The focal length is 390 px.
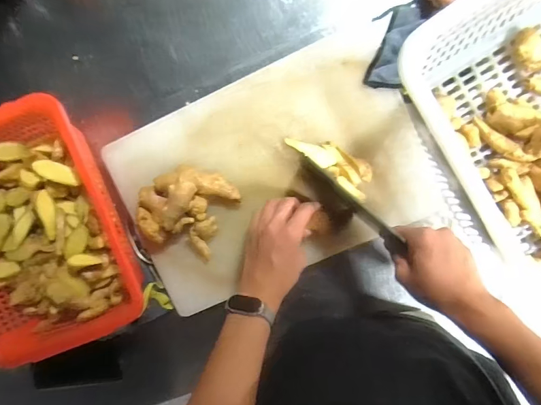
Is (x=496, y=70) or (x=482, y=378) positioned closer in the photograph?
(x=482, y=378)

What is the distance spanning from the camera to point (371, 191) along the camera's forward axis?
0.582 m

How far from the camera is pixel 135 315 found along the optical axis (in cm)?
55.6

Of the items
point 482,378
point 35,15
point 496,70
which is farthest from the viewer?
point 35,15

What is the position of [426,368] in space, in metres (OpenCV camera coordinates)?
(0.180, 0.192, 0.446)

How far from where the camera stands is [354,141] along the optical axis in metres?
0.574

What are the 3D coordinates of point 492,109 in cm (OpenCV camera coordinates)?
(31.3, -13.1, 55.2)

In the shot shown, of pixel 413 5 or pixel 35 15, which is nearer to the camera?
pixel 413 5

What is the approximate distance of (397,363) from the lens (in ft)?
1.423

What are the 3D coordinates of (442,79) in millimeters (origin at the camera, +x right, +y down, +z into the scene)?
(248, -177, 565)

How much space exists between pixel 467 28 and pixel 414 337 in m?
0.392

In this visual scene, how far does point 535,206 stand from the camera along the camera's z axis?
1.806ft

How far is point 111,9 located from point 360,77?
40.1 cm

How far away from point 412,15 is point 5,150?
0.626 meters

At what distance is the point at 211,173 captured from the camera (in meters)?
0.587

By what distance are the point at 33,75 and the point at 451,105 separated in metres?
0.650

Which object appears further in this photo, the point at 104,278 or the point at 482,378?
the point at 104,278

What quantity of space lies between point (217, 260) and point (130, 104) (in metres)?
0.287

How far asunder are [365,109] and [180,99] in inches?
11.25

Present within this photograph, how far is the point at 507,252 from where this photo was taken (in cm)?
58.4

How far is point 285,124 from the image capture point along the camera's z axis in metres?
0.588

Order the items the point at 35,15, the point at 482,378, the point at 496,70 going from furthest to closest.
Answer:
the point at 35,15, the point at 496,70, the point at 482,378

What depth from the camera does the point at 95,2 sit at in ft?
2.053
